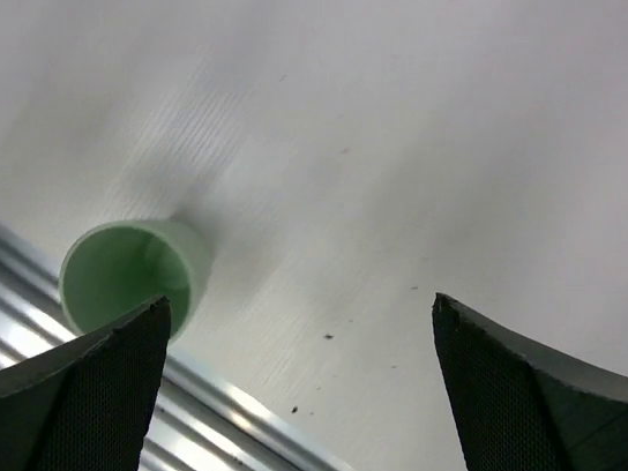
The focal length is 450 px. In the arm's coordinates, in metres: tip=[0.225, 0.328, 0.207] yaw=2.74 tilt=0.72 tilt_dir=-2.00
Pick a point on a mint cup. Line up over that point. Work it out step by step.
Mint cup: pixel (132, 273)
Going straight down, the gripper lands at: (296, 230)
Gap right in the picture ≈ -0.118 m
Gap up in the picture ≈ -0.025 m
Picture right, in the arm's axes = (cos(yaw), sin(yaw)) = (cos(2.74), sin(2.74)) = (-0.920, 0.391)
Picture up, in the arm's axes = (-sin(yaw), cos(yaw)) = (-0.391, -0.920)
Move = gap right × picture right + gap up × picture up = -0.118 × (-0.920, 0.391) + (-0.025) × (-0.391, -0.920) = (0.118, -0.023) m
Goal = tip + move = (0.225, 0.328) + (0.118, -0.023) = (0.343, 0.305) m
Length of the move = √(0.118² + (-0.023)²) = 0.120 m
Lined up before moving (within 0.02 m)? 0.120 ≥ 0.02, so no
